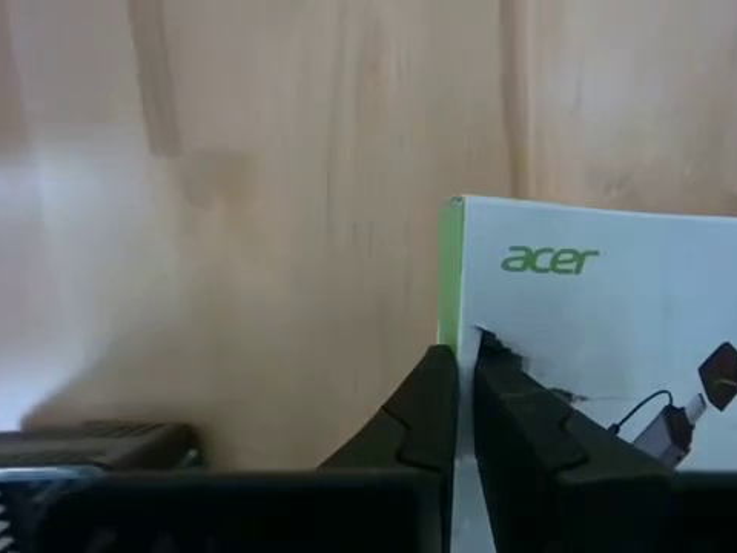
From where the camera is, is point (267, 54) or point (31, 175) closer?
point (267, 54)

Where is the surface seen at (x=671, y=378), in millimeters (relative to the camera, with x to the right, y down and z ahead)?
(66, 22, 101)

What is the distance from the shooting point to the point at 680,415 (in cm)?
10.2

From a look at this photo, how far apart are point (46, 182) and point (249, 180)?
0.096 m

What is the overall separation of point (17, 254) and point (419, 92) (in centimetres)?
19.7

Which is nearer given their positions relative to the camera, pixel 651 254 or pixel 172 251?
pixel 651 254

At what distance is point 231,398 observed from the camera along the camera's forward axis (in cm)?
22.7

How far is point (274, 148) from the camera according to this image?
0.206 meters

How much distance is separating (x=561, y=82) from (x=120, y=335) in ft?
0.706

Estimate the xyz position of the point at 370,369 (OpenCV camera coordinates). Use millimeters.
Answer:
(2, 39, 209)

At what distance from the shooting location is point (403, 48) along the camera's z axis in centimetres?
18.7

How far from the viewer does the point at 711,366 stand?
102 millimetres

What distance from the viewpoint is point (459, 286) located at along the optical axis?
9.8cm

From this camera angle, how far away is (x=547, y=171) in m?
0.180

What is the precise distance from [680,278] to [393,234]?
0.377 ft

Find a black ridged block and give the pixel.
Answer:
(60, 446)

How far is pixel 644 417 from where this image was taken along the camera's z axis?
0.101m

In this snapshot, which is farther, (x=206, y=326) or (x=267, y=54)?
(x=206, y=326)
